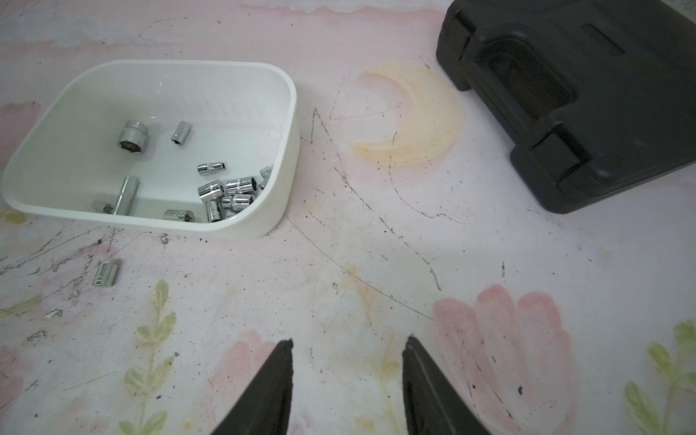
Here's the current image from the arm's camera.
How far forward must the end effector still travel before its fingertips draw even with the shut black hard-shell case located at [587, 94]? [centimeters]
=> 16.1
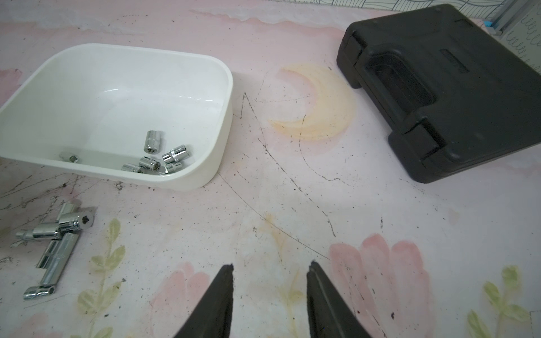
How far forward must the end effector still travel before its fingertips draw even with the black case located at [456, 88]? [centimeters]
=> 18.0
